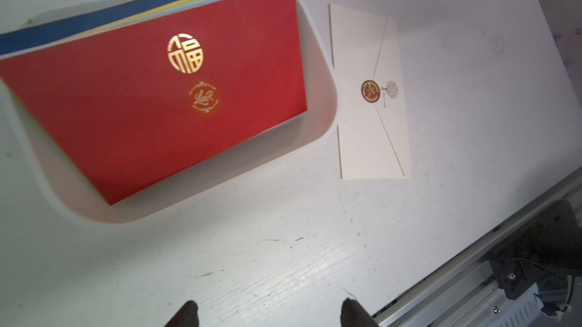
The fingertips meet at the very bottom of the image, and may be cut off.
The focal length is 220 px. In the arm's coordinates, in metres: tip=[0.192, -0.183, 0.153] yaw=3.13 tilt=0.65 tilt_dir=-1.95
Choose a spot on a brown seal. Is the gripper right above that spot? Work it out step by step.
Brown seal: at (371, 93)
Spot straight below the gripper: (241, 256)
Offset right in the picture ≈ 0.170 m
Offset up in the picture ≈ 0.193 m
Picture right, in the arm's axes = (cos(yaw), sin(yaw)) = (cos(3.13), sin(3.13)) = (-1.000, 0.012)
Picture up, in the arm's axes = (-sin(yaw), cos(yaw)) = (-0.012, -1.000)
Move = offset right × picture right + offset up × picture up = 0.170 × (-1.000, 0.012) + 0.193 × (-0.012, -1.000) = (-0.172, -0.191) m
Goal = tip + move = (0.192, -0.183) + (-0.172, -0.191) = (0.020, -0.374) m
Length of the move = √((-0.172)² + (-0.191)²) = 0.257 m
Lined up (within 0.02 m)? 0.257 ≥ 0.02, so no
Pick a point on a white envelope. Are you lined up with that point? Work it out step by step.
White envelope: at (373, 135)
Spot straight below the gripper: (241, 256)
Offset right in the picture ≈ 0.170 m
Offset up in the picture ≈ 0.138 m
Picture right, in the arm's axes = (cos(yaw), sin(yaw)) = (cos(3.13), sin(3.13)) = (-1.000, 0.012)
Picture up, in the arm's axes = (-sin(yaw), cos(yaw)) = (-0.012, -1.000)
Move = offset right × picture right + offset up × picture up = 0.170 × (-1.000, 0.012) + 0.138 × (-0.012, -1.000) = (-0.172, -0.136) m
Goal = tip + move = (0.192, -0.183) + (-0.172, -0.136) = (0.020, -0.319) m
Length of the move = √((-0.172)² + (-0.136)²) = 0.219 m
Lined up (within 0.02 m)? 0.219 ≥ 0.02, so no
